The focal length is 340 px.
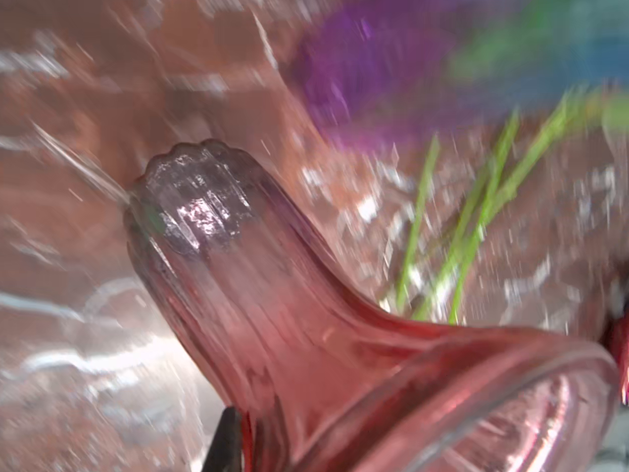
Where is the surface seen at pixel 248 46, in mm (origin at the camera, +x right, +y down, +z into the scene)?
(-50, -131, 245)

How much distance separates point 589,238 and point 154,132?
0.56m

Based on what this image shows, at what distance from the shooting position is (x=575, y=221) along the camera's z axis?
49.7cm

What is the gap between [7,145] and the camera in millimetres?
180

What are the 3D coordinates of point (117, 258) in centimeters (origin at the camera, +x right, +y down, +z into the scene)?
(-14.1, 1.5, 22.4)

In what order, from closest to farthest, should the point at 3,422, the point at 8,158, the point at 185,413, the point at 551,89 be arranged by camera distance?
1. the point at 551,89
2. the point at 8,158
3. the point at 3,422
4. the point at 185,413

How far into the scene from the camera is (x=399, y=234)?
35.2 centimetres

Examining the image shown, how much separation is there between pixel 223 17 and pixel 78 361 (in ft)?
0.83

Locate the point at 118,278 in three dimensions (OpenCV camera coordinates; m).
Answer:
(-0.142, 0.029, 0.227)

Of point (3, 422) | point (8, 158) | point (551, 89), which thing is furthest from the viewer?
point (3, 422)

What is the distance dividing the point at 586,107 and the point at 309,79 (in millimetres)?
365

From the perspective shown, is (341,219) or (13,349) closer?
(13,349)

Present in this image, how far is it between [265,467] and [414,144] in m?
0.31

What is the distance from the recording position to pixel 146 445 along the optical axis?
0.26 metres

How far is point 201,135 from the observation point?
23.9cm

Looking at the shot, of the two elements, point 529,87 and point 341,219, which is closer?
point 529,87

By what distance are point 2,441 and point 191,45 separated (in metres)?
0.29

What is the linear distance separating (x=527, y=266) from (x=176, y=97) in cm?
44.6

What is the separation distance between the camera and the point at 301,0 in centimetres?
25.9

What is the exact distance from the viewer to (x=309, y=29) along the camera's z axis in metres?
0.27

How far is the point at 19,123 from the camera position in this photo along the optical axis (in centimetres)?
18.2

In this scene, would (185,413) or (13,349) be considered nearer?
(13,349)

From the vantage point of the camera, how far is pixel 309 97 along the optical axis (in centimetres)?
26.5
